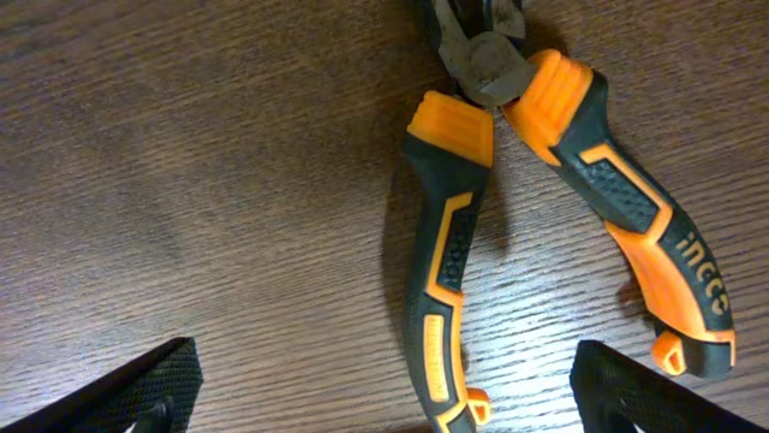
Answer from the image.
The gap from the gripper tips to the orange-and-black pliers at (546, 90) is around 2.9 inches.
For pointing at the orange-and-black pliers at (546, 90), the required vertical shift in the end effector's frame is up.
